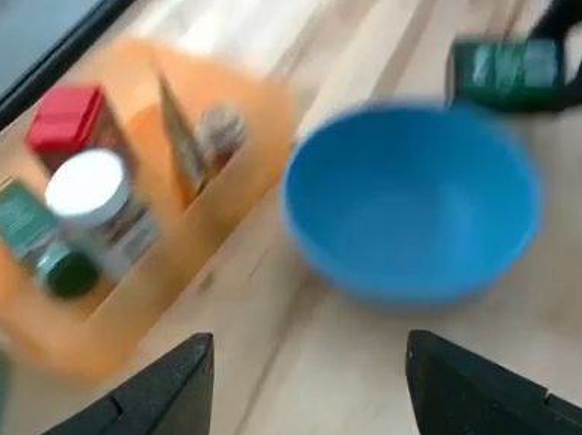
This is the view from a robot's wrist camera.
(1) How much does the spice jar seen at (108, 222) measure along its longest side?
A: 1.4 inches
B: 0.7 inches
C: 0.4 inches
D: 2.8 inches
Solution: D
(2) Can you estimate how wide the spice jar seen at (108, 222) actually is?
A: 1.8 inches
B: 1.0 inches
C: 3.2 inches
Solution: A
(3) Of the two, the red-lidded tin and the spice jar seen at (108, 222), which is closest to the camera?
A: the red-lidded tin
B: the spice jar
Solution: B
